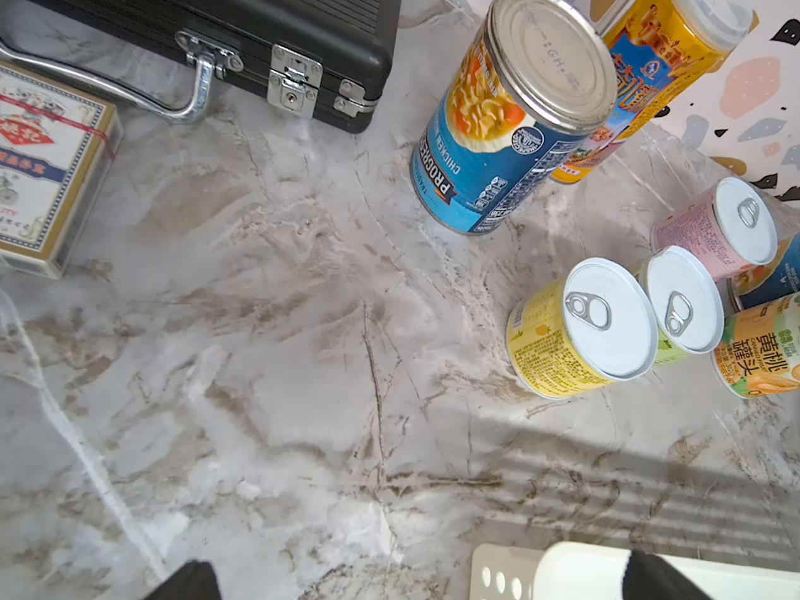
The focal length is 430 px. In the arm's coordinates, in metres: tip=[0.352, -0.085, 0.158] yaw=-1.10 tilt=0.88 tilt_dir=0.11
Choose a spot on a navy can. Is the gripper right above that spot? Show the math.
Navy can: at (528, 100)
Going straight down, the gripper lands at: (310, 533)
Offset right in the image ≈ 0.072 m
Offset up in the image ≈ 0.191 m
Image right, in the arm's axes = (cos(yaw), sin(yaw)) = (cos(-1.10), sin(-1.10)) = (0.454, -0.891)
Image up, in the arm's axes = (-sin(yaw), cos(yaw)) = (0.891, 0.454)
Move = offset right * image right + offset up * image up = 0.072 * (0.454, -0.891) + 0.191 * (0.891, 0.454) = (0.203, 0.023) m
Target = tip + move = (0.352, -0.085) + (0.203, 0.023) = (0.555, -0.062) m
Distance to move = sqrt(0.203^2 + 0.023^2) = 0.204 m
Lined up (within 0.02 m)? 0.204 >= 0.02, so no
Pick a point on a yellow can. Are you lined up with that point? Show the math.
Yellow can: at (583, 330)
Going straight down, the gripper lands at: (310, 533)
Offset right in the image ≈ 0.139 m
Offset up in the image ≈ 0.104 m
Image right, in the arm's axes = (cos(yaw), sin(yaw)) = (cos(-1.10), sin(-1.10)) = (0.454, -0.891)
Image up, in the arm's axes = (-sin(yaw), cos(yaw)) = (0.891, 0.454)
Move = offset right * image right + offset up * image up = 0.139 * (0.454, -0.891) + 0.104 * (0.891, 0.454) = (0.156, -0.077) m
Target = tip + move = (0.352, -0.085) + (0.156, -0.077) = (0.508, -0.162) m
Distance to move = sqrt(0.156^2 + (-0.077)^2) = 0.174 m
Lined up (within 0.02 m)? 0.174 >= 0.02, so no
